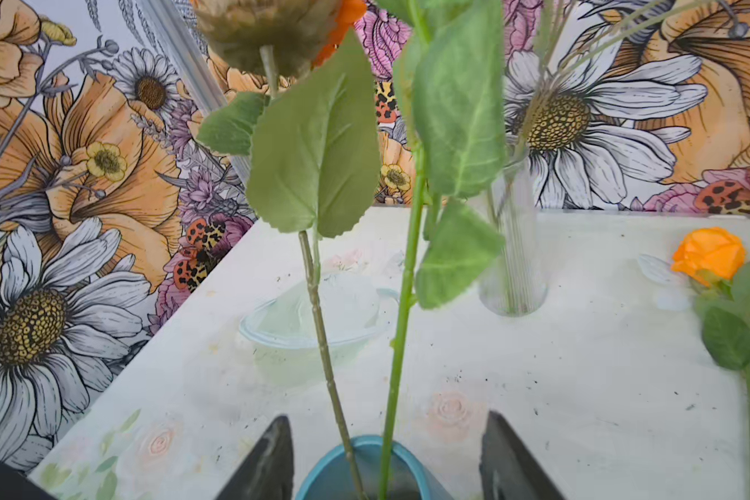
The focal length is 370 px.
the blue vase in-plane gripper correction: left: 3.2 centimetres and down: 12.1 centimetres
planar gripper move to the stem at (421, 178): right: 1.1 centimetres and up: 4.0 centimetres
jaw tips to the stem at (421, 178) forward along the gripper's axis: 5.9 centimetres
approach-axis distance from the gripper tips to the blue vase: 5.1 centimetres
